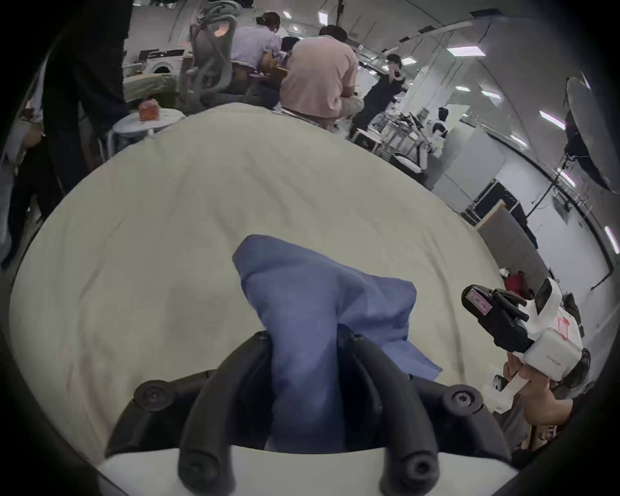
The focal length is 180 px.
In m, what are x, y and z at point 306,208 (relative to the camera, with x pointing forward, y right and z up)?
(0.316, -0.007, 0.070)

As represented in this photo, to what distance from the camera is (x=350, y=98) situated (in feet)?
3.49

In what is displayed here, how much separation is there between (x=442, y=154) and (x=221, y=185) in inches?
156.88

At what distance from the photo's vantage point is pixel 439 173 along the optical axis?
2.67 metres

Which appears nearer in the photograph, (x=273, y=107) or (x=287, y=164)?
(x=287, y=164)

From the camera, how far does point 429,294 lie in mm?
301

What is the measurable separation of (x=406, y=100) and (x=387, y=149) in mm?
2525

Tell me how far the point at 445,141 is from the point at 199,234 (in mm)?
4259

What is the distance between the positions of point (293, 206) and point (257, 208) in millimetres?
63

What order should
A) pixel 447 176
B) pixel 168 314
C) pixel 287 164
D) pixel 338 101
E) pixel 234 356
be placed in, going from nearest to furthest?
pixel 234 356, pixel 168 314, pixel 287 164, pixel 338 101, pixel 447 176

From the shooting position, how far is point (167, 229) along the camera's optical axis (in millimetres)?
185

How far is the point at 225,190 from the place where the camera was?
0.879ft

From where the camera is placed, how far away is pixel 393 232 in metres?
0.39

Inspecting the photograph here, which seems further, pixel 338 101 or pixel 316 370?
pixel 338 101

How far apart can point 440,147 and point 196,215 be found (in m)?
4.09

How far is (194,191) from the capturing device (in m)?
0.24

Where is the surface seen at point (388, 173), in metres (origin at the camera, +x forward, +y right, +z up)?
(0.727, 0.345, 0.331)

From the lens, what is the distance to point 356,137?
1.91 meters

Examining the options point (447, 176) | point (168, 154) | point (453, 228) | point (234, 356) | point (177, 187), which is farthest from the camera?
point (447, 176)

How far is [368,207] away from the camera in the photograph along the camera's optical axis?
415mm

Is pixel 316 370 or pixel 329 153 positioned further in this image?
pixel 329 153

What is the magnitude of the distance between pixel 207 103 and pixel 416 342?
1.60 meters

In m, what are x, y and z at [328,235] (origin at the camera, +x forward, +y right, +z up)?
(0.291, 0.029, 0.021)
